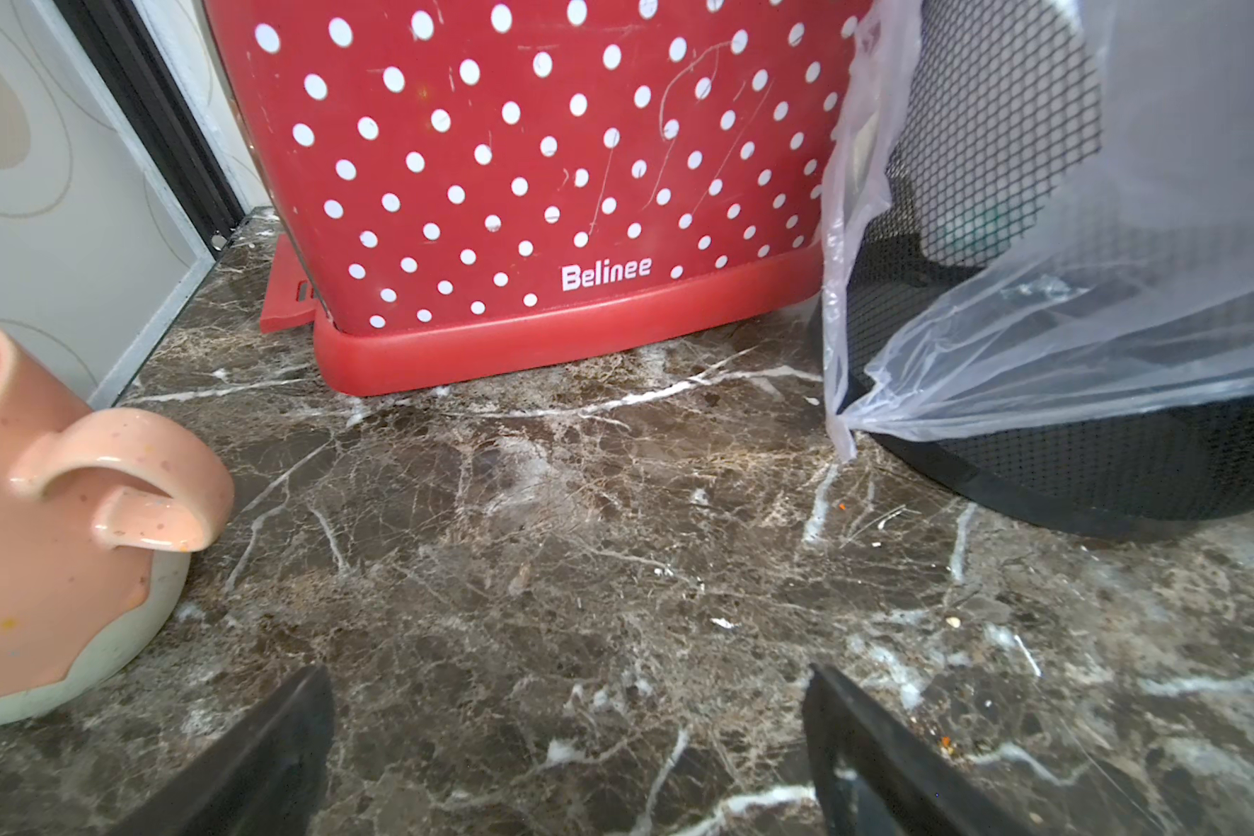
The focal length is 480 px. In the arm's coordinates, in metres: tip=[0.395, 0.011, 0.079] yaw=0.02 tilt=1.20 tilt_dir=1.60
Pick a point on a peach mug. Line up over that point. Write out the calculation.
Peach mug: at (58, 505)
Spot straight below the gripper: (575, 760)
Gap right in the picture: about -0.139 m
Gap up in the picture: about 0.045 m
Picture right, in the arm's axes = (cos(yaw), sin(yaw)) = (cos(0.02), sin(0.02)) = (1.000, 0.020)
Picture up, in the arm's axes = (-sin(yaw), cos(yaw)) = (-0.020, 1.000)
Move = gap right * picture right + gap up * picture up = -0.139 * (1.000, 0.020) + 0.045 * (-0.020, 1.000) = (-0.140, 0.042) m
New position = tip + move = (0.395, 0.011) + (-0.140, 0.042) = (0.255, 0.053) m
Distance to move = sqrt((-0.140)^2 + 0.042^2) = 0.146 m
Lined up already (within 0.02 m)? 0.146 >= 0.02, so no
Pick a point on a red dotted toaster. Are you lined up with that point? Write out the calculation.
Red dotted toaster: at (543, 174)
Spot straight below the gripper: (575, 760)
Gap right in the picture: about -0.009 m
Gap up in the picture: about 0.159 m
Picture right, in the arm's axes = (cos(yaw), sin(yaw)) = (cos(0.02), sin(0.02)) = (1.000, 0.020)
Picture up, in the arm's axes = (-sin(yaw), cos(yaw)) = (-0.020, 1.000)
Move = gap right * picture right + gap up * picture up = -0.009 * (1.000, 0.020) + 0.159 * (-0.020, 1.000) = (-0.012, 0.159) m
New position = tip + move = (0.395, 0.011) + (-0.012, 0.159) = (0.383, 0.170) m
Distance to move = sqrt((-0.012)^2 + 0.159^2) = 0.159 m
Lined up (within 0.02 m)? 0.159 >= 0.02, so no
